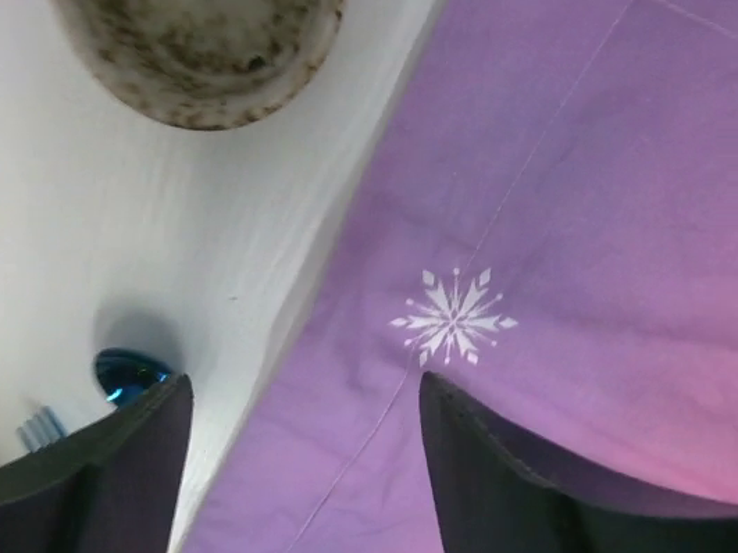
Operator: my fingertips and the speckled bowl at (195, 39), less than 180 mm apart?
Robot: Yep
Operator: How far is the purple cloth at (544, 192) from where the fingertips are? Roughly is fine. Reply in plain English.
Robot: The distance from the fingertips to the purple cloth at (544, 192) is 105 mm.
